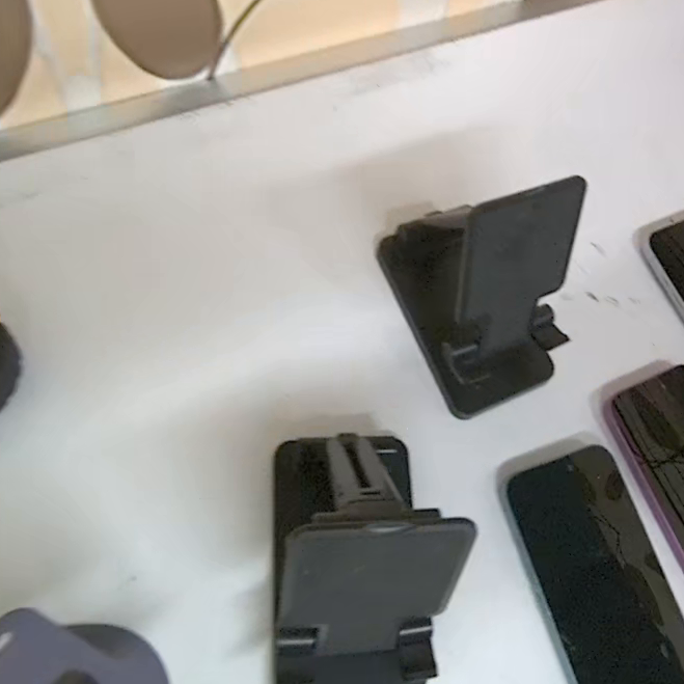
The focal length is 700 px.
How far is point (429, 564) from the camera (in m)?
0.263
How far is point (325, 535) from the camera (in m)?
0.234
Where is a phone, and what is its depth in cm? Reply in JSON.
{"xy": [595, 569], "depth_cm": 36.5}
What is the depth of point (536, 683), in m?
0.340
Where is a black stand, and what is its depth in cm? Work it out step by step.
Pixel: (366, 556)
Edges: (274, 573), (459, 573)
Apparent size = 459 − 274 = 185 px
Actual size ≈ 7.0 cm
Distance = focal length × actual size ÷ apparent size = 700 × 7.0 ÷ 185 = 26.5 cm
